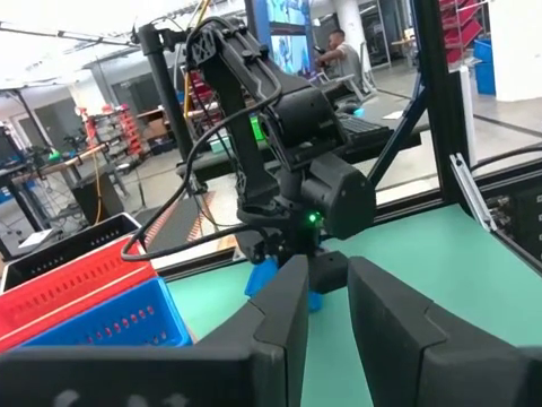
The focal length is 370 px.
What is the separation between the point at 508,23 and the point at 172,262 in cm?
462.0

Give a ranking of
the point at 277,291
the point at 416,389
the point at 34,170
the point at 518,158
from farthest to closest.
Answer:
1. the point at 34,170
2. the point at 518,158
3. the point at 277,291
4. the point at 416,389

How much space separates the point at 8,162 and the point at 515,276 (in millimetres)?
4762

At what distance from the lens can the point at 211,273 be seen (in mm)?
736

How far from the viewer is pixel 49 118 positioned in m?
4.66

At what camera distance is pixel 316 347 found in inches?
18.40

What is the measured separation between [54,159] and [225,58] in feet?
15.33

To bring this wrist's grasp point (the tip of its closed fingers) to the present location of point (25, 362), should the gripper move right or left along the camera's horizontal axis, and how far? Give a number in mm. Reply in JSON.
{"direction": "left", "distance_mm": 41}

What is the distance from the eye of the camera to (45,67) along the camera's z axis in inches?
179.83

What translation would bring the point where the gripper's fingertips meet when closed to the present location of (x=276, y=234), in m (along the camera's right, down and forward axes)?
(-0.011, 0.018, 0.336)

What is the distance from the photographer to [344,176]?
1.136 feet

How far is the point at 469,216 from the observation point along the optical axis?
61.8cm

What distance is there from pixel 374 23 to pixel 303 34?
4146 millimetres

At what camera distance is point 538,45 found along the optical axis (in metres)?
3.77

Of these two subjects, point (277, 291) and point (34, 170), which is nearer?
point (277, 291)

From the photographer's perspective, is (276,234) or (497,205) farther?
(497,205)

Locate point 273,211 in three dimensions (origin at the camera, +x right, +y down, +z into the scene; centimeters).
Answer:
(0.4, 1.1, 44.8)

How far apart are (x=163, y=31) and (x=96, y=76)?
4330 mm

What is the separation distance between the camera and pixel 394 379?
0.07 meters

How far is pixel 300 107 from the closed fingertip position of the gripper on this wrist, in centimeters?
29.8

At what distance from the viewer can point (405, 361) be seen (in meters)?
0.06

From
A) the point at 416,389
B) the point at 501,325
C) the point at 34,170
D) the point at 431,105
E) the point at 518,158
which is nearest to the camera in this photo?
the point at 416,389

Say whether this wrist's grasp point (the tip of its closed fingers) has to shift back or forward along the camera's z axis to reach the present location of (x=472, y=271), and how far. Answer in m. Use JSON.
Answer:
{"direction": "forward", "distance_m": 0.385}

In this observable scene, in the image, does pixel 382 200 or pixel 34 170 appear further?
pixel 34 170

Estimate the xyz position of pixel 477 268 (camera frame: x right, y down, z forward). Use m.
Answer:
(0.293, 0.092, 0.497)

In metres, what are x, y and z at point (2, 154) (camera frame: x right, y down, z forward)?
(-2.800, -0.513, 4.001)

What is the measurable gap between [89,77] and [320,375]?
5191 millimetres
